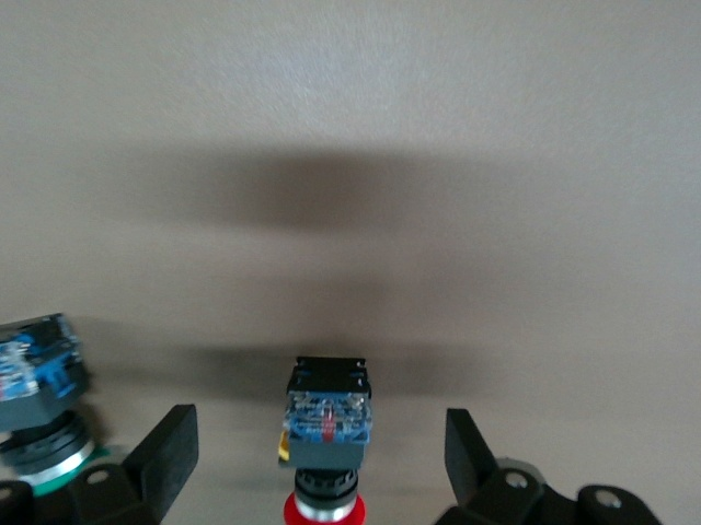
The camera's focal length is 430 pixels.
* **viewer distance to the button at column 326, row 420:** 17.3 centimeters
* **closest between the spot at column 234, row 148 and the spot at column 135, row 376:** the spot at column 234, row 148
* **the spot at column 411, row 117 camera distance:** 16.8 centimeters
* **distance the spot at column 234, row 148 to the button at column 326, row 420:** 11.7 centimeters
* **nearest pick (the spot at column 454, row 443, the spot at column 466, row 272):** the spot at column 454, row 443
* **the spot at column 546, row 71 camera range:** 16.4 centimeters
